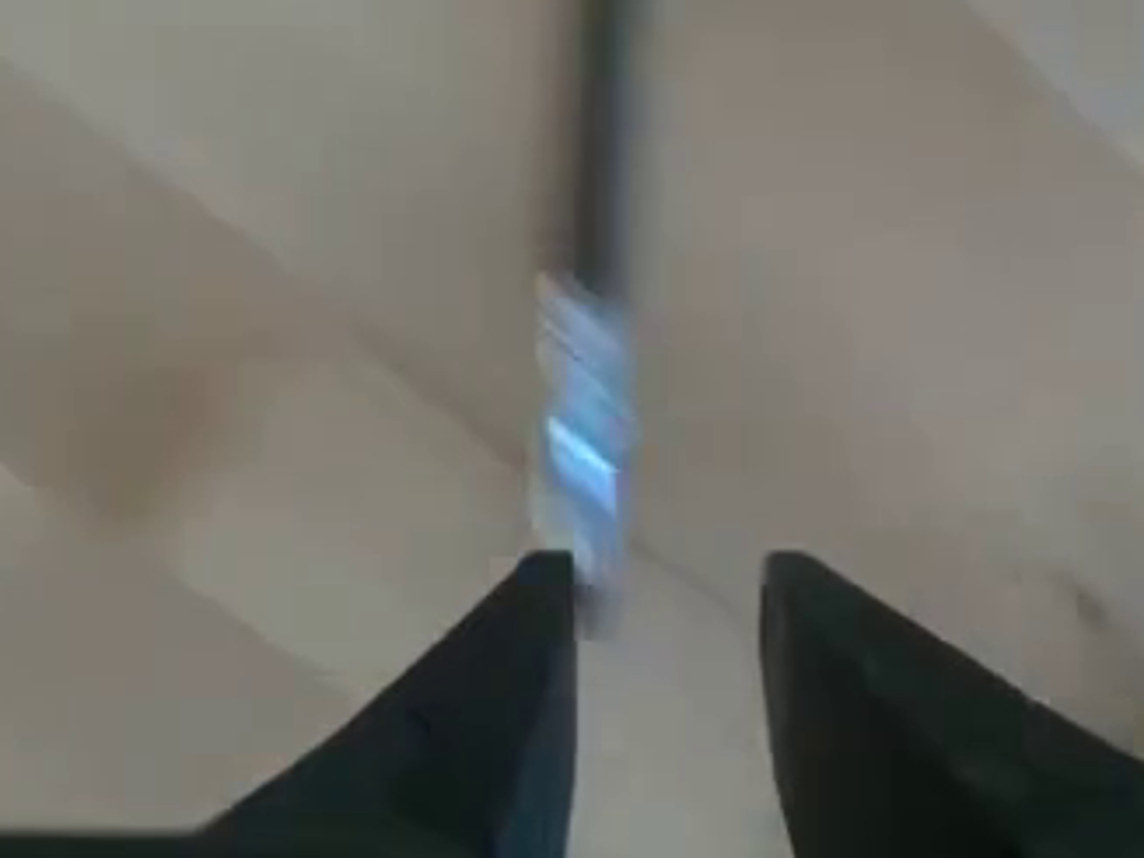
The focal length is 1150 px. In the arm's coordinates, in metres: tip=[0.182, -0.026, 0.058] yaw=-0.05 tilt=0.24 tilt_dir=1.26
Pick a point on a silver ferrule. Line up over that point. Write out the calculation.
Silver ferrule: pixel (575, 450)
Going straight down, the gripper lands at: (596, 468)
Offset right in the image ~ -0.004 m
Offset up in the image ~ 0.003 m
Image right, in the arm's axes = (cos(yaw), sin(yaw)) = (cos(-0.05), sin(-0.05)) = (0.999, -0.050)
Image up, in the arm's axes = (-sin(yaw), cos(yaw)) = (0.050, 0.999)
Move = offset right * image right + offset up * image up = -0.004 * (0.999, -0.050) + 0.003 * (0.050, 0.999) = (-0.004, 0.003) m
New position = tip + move = (0.182, -0.026) + (-0.004, 0.003) = (0.178, -0.023) m
Distance to move = sqrt((-0.004)**2 + 0.003**2) = 0.005 m
Already lined up (within 0.02 m)? 0.005 < 0.02, so yes
